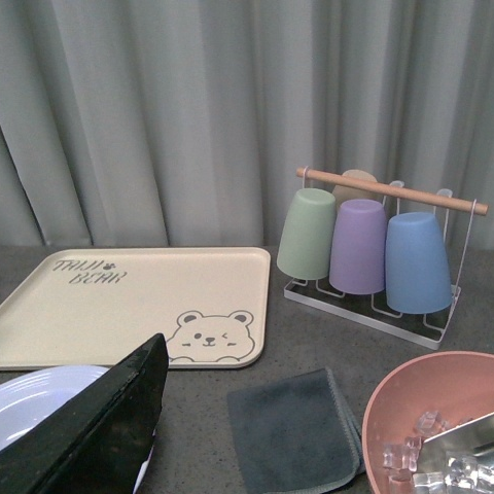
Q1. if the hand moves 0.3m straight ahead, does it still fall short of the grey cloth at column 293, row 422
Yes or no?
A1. No

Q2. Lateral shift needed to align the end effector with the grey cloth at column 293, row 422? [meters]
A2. Left 0.009m

